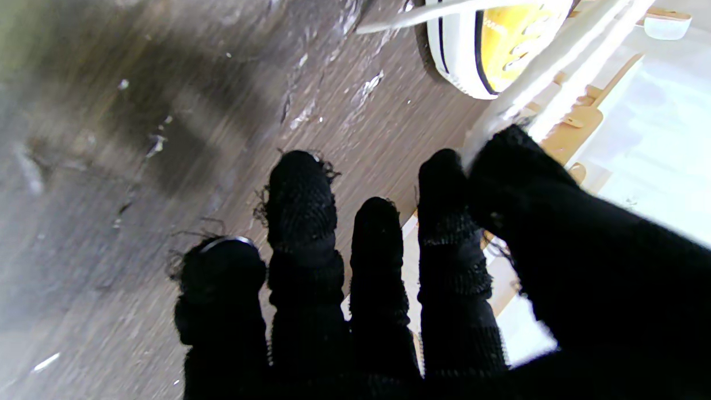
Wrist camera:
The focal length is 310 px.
Input: Is the spot at pixel (104, 128) nearer the camera than the spot at pixel (683, 194) is? (yes/no)
Output: Yes
Input: which one closer to camera, the spot at pixel (184, 194) or the spot at pixel (642, 161)? Answer in a sentence.
Output: Out of the spot at pixel (184, 194) and the spot at pixel (642, 161), closest to the camera is the spot at pixel (184, 194).
Input: How far apart are the spot at pixel (182, 186) and the spot at pixel (683, 194) in real space, point to point, in cm? Round it. Answer in a sentence.
Output: The Euclidean distance from the spot at pixel (182, 186) to the spot at pixel (683, 194) measures 51 cm.
Input: Can you tell how far the spot at pixel (337, 86) is from the camera, in cm? Round it. Answer in a sentence.
Output: The distance from the camera to the spot at pixel (337, 86) is 16 cm.
Input: Camera-to-spot at pixel (182, 186) range, in cm? Round it. Answer in a sentence.
Output: The spot at pixel (182, 186) appears at a camera distance of 11 cm.
